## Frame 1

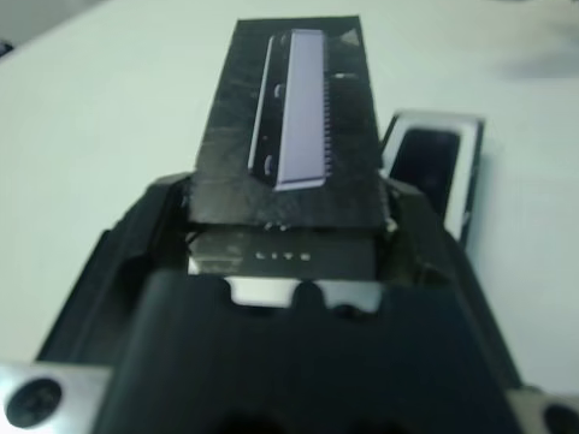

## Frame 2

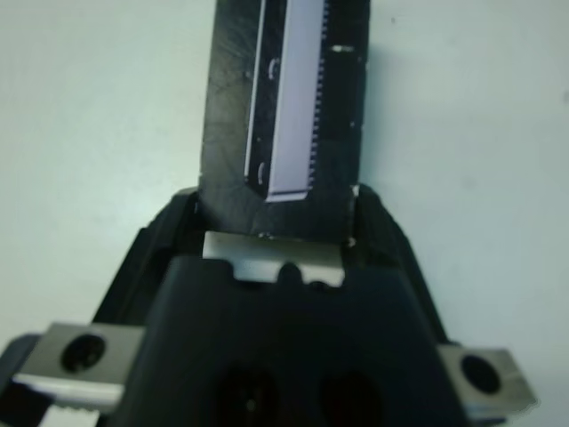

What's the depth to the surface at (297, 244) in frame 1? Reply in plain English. It's about 3.7 in away.
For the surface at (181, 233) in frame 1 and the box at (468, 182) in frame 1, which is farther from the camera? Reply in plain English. The box at (468, 182) in frame 1 is more distant.
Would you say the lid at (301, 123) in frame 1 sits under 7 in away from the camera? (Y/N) Y
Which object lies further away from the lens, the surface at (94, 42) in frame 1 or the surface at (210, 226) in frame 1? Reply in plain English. That would be the surface at (94, 42) in frame 1.
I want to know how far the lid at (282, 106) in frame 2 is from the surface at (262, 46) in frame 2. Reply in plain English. Approximately 0.9 in.
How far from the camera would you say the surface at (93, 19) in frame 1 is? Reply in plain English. I'd say 20.1 in.
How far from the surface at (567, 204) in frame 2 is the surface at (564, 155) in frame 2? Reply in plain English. Just about 0.9 in.
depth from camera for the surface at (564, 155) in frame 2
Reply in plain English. About 4.3 in.
